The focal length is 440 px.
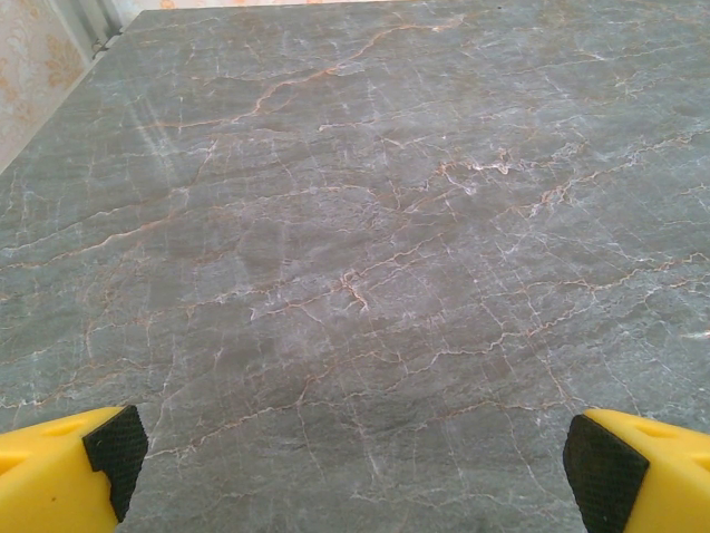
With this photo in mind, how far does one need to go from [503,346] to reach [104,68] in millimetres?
356

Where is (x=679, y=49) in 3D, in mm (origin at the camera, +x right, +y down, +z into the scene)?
(219, -146, 296)

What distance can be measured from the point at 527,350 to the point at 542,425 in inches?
1.15

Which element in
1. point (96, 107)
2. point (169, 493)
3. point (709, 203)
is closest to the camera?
point (169, 493)

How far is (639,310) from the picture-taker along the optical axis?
179 millimetres

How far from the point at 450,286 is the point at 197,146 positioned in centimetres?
17.8

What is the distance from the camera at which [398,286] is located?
195mm

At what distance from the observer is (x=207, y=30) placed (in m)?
0.366

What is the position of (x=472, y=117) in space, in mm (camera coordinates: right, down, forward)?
(71, -90, 266)

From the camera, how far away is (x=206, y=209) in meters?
0.233

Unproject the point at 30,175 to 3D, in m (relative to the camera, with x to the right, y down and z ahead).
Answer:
(-0.198, -0.055, 0.262)

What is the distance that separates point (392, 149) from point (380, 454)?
6.56 inches

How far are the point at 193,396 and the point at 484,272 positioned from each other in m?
0.133

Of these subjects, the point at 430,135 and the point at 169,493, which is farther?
the point at 430,135

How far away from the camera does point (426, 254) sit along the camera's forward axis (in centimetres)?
20.4

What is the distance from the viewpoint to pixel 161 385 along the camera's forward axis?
0.174m

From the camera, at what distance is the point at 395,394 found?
165 millimetres

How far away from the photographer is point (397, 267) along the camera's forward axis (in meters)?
0.201

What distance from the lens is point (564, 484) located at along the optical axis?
143 millimetres

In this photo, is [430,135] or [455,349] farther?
[430,135]

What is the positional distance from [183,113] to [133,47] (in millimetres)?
123

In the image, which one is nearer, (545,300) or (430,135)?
(545,300)

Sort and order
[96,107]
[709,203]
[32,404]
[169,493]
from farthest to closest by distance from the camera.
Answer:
[96,107]
[709,203]
[32,404]
[169,493]
